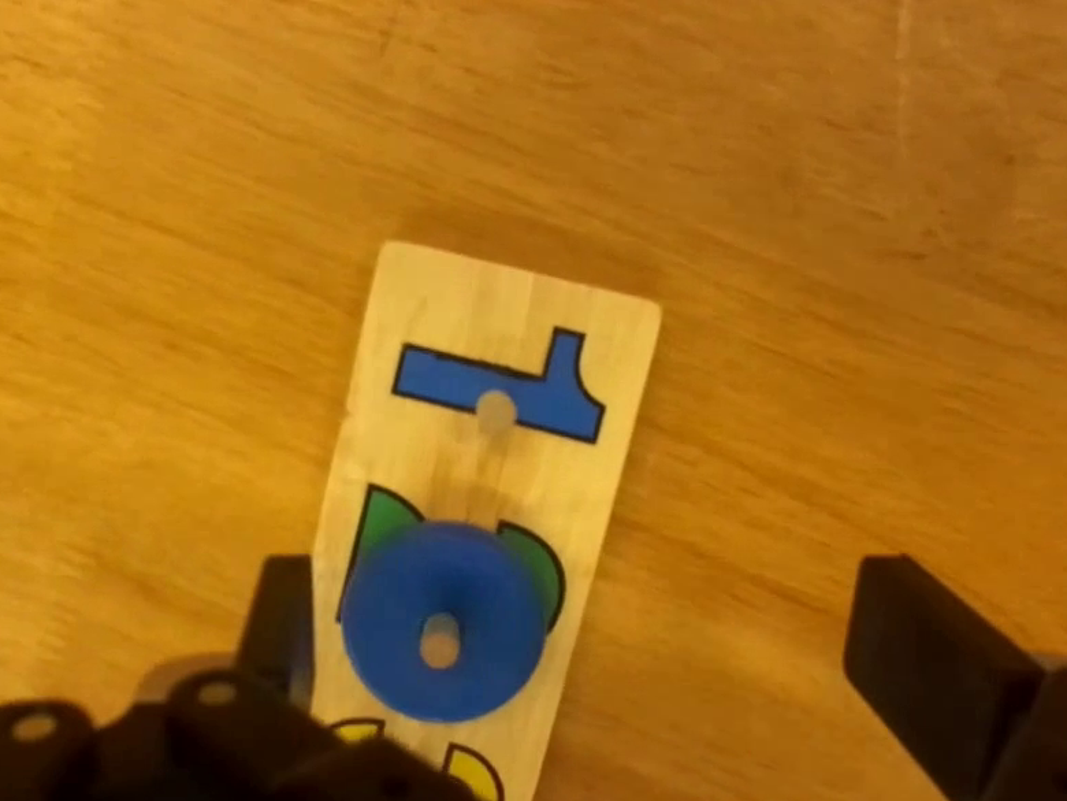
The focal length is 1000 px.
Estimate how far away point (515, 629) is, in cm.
19.3
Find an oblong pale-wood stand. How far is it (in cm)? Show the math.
Position in the image: (420, 455)
Edges: (324, 493), (597, 562)
Apparent size = sqrt((597 - 324)^2 + (562 - 493)^2) = 282 px
Real size: about 5.6 cm
Depth = focal length * real size / apparent size = 1000 * 5.6 / 282 = 19.9 cm
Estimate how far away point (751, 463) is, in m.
0.200
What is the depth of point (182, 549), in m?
0.210
